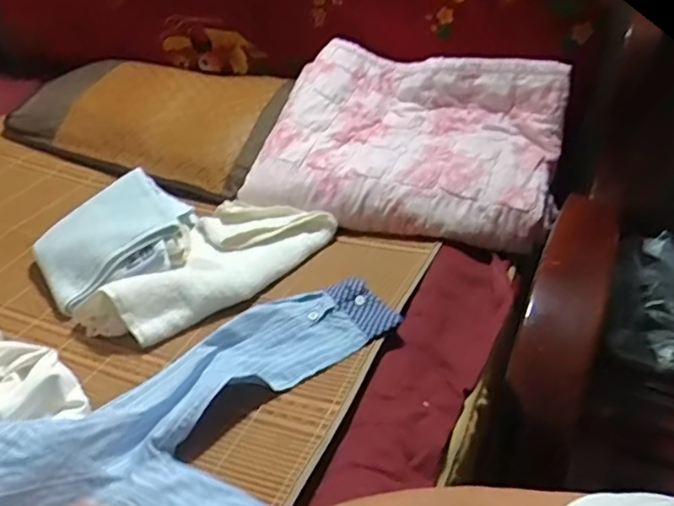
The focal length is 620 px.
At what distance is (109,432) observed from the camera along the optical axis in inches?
23.00

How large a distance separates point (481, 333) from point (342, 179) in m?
0.31

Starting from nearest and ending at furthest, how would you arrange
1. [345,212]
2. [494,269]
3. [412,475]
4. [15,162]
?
1. [412,475]
2. [494,269]
3. [345,212]
4. [15,162]

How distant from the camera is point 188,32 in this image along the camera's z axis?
125.9 centimetres

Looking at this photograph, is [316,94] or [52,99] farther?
[52,99]

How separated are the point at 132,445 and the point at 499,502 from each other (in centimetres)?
35.6

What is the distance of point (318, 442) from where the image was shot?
0.58 metres

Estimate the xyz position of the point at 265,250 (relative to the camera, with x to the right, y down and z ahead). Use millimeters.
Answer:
(-96, -3, 821)

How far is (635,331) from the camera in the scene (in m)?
0.89

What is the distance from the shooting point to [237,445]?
0.60 metres

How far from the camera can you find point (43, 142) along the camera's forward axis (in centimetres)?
117.6

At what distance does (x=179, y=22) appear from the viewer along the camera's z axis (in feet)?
4.12

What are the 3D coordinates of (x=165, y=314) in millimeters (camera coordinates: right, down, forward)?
(-206, 75, 741)

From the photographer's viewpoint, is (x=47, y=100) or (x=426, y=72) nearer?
(x=426, y=72)

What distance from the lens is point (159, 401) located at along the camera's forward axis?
2.029 feet

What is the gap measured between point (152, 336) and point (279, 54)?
2.181 feet

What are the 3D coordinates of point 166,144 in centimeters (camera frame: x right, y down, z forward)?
(-29.7, -18.9, 107.5)

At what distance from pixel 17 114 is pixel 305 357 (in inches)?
35.28

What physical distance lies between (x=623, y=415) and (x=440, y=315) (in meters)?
0.28

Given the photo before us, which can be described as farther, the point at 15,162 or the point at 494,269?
the point at 15,162

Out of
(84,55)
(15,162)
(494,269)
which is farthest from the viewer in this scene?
(84,55)

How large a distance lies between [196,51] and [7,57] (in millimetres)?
638

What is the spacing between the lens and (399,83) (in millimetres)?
1045
